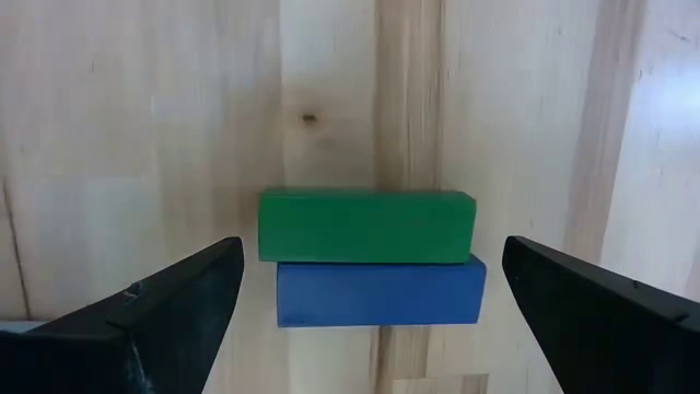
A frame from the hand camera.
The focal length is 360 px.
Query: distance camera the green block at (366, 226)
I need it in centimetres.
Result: 12.0
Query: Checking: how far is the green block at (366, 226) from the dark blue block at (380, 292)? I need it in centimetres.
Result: 2.5
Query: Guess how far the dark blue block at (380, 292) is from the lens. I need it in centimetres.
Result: 12.5
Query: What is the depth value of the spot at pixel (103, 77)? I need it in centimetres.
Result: 11.6
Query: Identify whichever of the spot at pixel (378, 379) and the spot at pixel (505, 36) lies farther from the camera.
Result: spot at pixel (378, 379)
